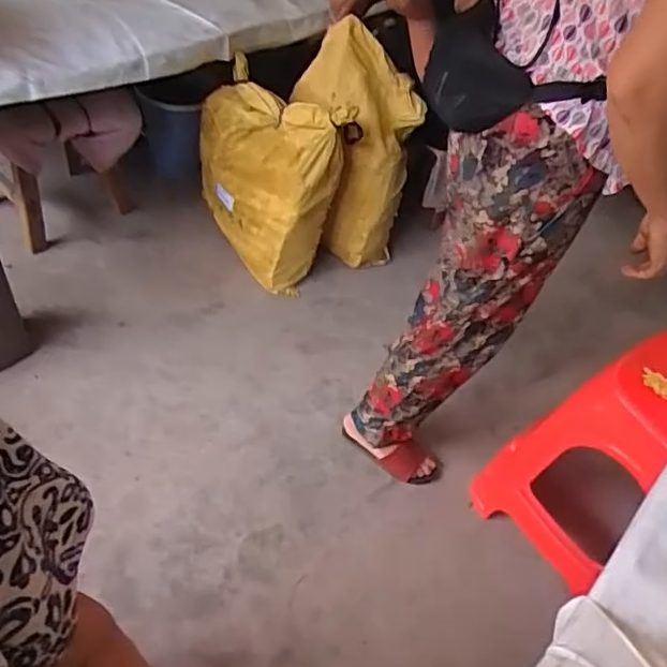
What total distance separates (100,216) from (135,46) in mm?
566

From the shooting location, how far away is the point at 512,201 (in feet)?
2.828

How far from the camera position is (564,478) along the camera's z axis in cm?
135.6

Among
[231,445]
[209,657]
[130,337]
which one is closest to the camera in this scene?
[209,657]

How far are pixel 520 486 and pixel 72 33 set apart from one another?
4.436ft

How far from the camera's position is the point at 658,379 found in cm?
108.0

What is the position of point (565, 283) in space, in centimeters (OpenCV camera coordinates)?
(71.3, -15.3, 187.5)

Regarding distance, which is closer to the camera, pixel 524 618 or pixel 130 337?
pixel 524 618

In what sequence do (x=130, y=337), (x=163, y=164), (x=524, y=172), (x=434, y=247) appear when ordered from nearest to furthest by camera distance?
(x=524, y=172) < (x=130, y=337) < (x=163, y=164) < (x=434, y=247)

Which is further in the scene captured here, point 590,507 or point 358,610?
point 590,507

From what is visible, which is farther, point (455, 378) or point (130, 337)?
point (130, 337)

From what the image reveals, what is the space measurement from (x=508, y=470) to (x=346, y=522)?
36.6 centimetres

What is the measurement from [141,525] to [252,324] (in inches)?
22.81

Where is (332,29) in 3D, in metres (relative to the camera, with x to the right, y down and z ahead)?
(-0.001, -0.752, 1.510)

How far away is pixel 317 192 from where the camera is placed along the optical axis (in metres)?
1.486

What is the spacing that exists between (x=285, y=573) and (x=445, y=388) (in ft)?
1.584

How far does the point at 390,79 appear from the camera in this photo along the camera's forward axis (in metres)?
1.528

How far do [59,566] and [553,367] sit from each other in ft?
5.310

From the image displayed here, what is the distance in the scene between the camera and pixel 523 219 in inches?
34.50

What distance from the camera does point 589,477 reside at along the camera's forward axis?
1.419 meters

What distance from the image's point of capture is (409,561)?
125.5cm

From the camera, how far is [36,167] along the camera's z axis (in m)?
1.525

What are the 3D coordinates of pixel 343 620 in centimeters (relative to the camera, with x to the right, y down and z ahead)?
(1.9, 54.7, 116.3)
